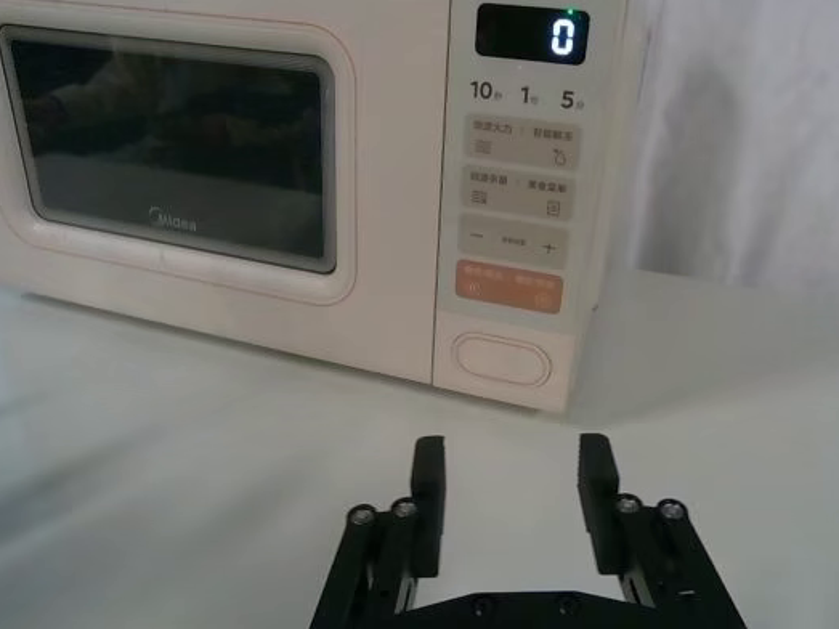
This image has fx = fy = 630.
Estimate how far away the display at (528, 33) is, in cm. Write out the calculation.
Physical size: about 5.1 cm
Edges: (477, 30), (586, 37)
Size in the image = sqrt((586 - 477)^2 + (37 - 30)^2) = 109 px
Distance = focal length * physical size / size in the image = 630 * 5.1 / 109 = 29.5 cm
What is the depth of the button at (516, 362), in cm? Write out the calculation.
Physical size: about 5.5 cm
Edges: (455, 350), (549, 369)
Size in the image = sqrt((549 - 455)^2 + (369 - 350)^2) = 96 px
Distance = focal length * physical size / size in the image = 630 * 5.5 / 96 = 36.1 cm
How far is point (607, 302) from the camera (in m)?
0.527
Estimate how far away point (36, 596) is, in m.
0.253
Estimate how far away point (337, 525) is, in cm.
29.6
